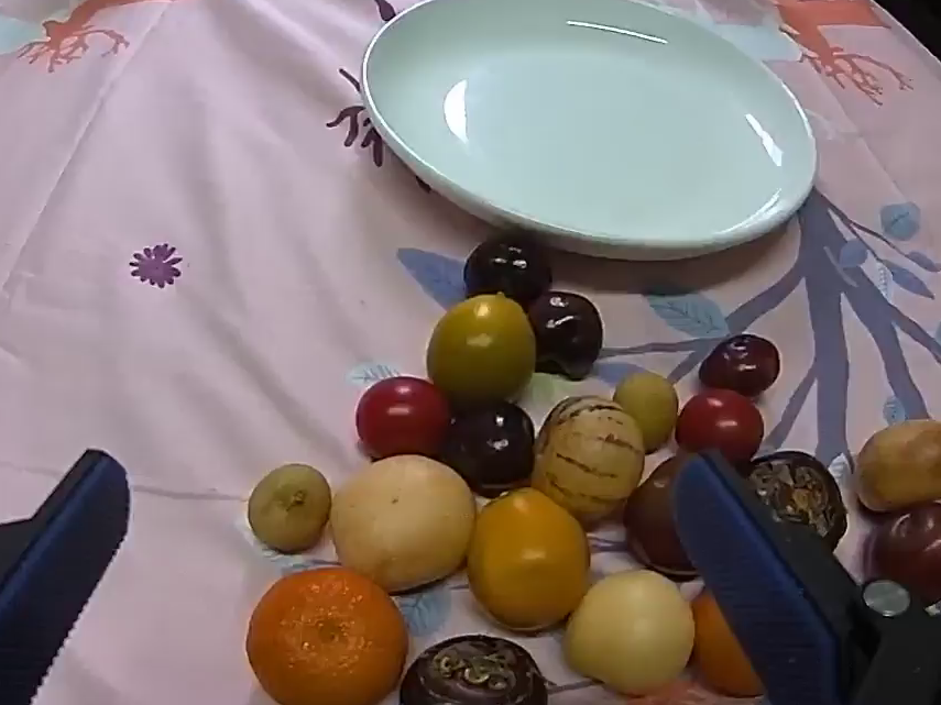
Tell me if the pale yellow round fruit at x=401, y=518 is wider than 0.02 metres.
Yep.
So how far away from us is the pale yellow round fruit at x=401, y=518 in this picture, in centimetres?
18.7 centimetres.
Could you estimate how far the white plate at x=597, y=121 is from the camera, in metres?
0.368 metres.
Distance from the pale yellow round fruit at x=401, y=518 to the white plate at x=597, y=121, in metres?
0.263 metres.
